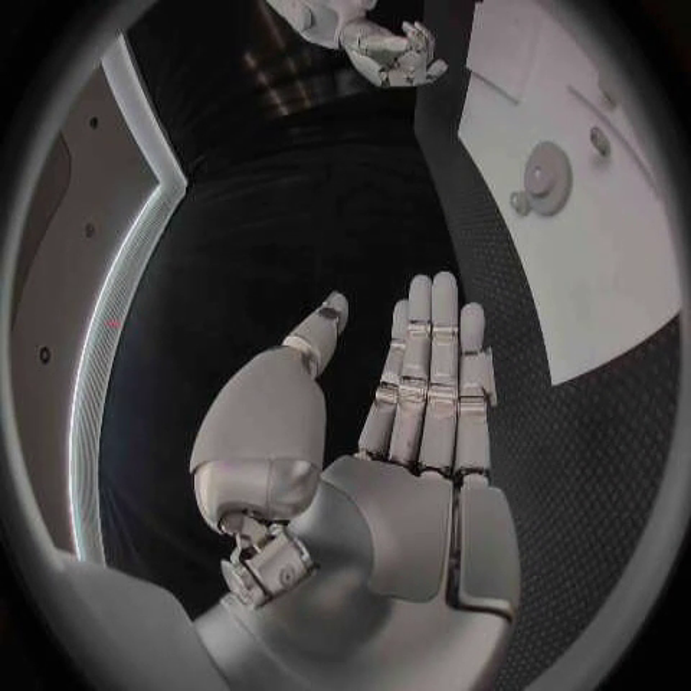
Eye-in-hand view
Quick one: depth of the spot at pixel 232,225?
Options: 256 millimetres | 958 millimetres | 495 millimetres | 1856 millimetres
958 millimetres
Say which is more distant from the camera: the spot at pixel 510,210 or the spot at pixel 300,133.
Options: the spot at pixel 510,210 | the spot at pixel 300,133
the spot at pixel 300,133
What distance separates the spot at pixel 393,245 from the spot at pixel 231,261?
Options: 803 millimetres | 1597 millimetres
803 millimetres
Determine whether the spot at pixel 393,245 is located at a distance greater than 1000 millimetres from the camera.
Options: No | Yes
No
how far the spot at pixel 251,213 from the spot at pixel 300,133
Options: 452 millimetres | 699 millimetres
699 millimetres
Does the gap between the lens and the spot at pixel 251,213 exceed 2000 millimetres?
Options: No | Yes
No
Estimate depth: the spot at pixel 327,138.
Options: 1114 millimetres | 2335 millimetres | 532 millimetres | 4891 millimetres
1114 millimetres
